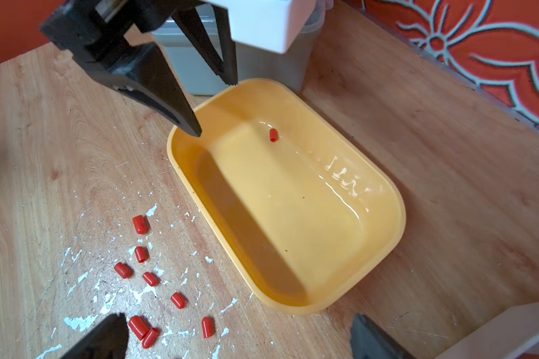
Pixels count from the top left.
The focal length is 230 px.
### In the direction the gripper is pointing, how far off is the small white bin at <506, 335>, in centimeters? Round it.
Roughly 5cm.

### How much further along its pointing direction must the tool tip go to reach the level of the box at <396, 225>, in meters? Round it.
Roughly 0.11m.

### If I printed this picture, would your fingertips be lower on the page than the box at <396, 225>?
Yes.

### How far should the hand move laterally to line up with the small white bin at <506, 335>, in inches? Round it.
8in to the right.

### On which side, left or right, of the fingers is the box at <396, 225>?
Right.

